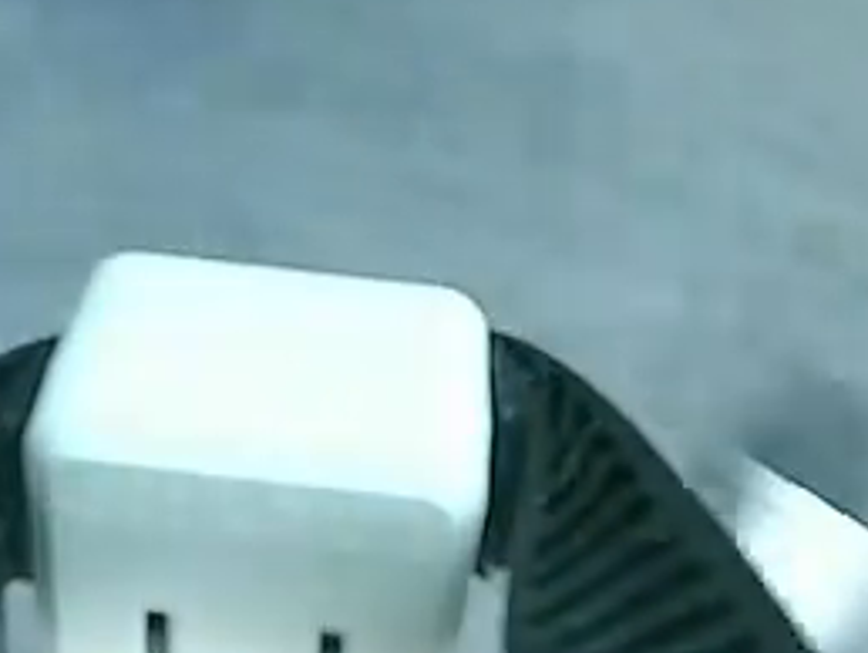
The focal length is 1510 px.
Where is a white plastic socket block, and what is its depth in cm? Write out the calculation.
Location: (257, 483)
Edge pixels: (35, 561), (463, 610)
Span in the image = sqrt((463 - 35)**2 + (610 - 561)**2) = 431 px
Actual span ~ 3.2 cm
Depth = focal length * actual span / span in the image = 1510 * 3.2 / 431 = 11.2 cm
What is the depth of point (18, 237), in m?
0.210
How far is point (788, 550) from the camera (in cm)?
21.4
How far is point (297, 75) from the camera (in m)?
0.213
